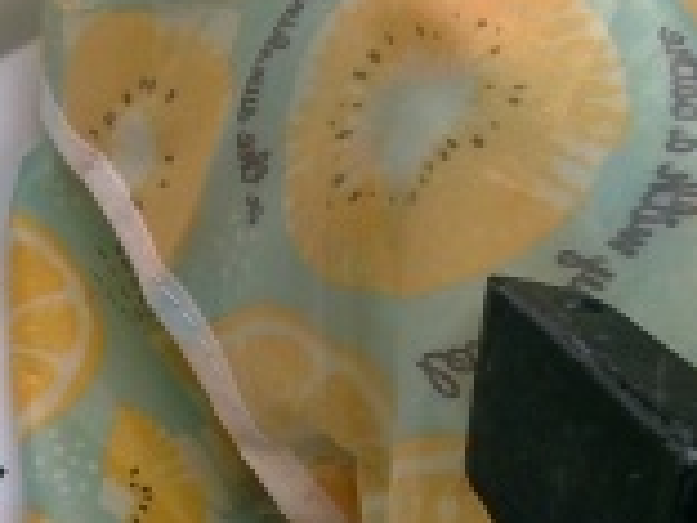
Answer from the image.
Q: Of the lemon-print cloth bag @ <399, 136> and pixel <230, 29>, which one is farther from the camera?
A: Pixel <230, 29> is the more distant one.
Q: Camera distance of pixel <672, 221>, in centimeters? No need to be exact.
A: Pixel <672, 221> sits about 11 cm away.
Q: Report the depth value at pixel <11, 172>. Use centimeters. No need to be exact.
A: It's 19 cm away.
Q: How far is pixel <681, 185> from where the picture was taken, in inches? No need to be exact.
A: It's roughly 4 in from the lens.
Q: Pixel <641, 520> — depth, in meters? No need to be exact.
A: 0.08 m from the camera.
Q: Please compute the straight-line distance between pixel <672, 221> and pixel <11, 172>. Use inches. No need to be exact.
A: Just about 5 in.
